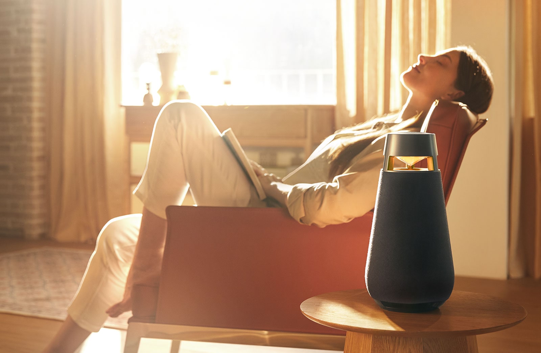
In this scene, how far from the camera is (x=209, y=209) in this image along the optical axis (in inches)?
52.6

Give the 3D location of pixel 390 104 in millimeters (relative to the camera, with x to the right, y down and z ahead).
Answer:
(680, -406, 3211)

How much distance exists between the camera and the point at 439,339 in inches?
32.8

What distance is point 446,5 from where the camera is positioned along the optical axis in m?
3.09

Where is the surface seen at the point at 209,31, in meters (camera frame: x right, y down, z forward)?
(-0.44, -1.04, 4.08)

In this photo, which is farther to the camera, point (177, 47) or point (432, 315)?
point (177, 47)

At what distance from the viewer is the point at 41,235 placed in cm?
405

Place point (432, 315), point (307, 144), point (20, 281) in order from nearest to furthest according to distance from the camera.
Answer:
point (432, 315)
point (20, 281)
point (307, 144)

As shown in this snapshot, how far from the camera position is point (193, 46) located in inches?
160

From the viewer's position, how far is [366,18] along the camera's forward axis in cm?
325

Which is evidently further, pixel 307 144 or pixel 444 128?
pixel 307 144

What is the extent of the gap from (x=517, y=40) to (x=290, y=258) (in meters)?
2.24

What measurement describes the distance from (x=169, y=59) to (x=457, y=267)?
2204 millimetres

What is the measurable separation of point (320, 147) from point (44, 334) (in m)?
1.23

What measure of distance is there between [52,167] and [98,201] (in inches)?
16.9

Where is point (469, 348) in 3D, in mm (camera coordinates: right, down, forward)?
(310, 267, 882)

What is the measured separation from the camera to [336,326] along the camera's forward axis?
32.1 inches

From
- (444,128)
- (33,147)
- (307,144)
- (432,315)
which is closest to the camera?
(432,315)

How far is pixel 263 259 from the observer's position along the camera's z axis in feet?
4.32

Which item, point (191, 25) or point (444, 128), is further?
point (191, 25)

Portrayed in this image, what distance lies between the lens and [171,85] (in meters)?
3.78

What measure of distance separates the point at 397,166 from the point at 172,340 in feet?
3.27

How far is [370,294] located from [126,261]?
2.90 ft
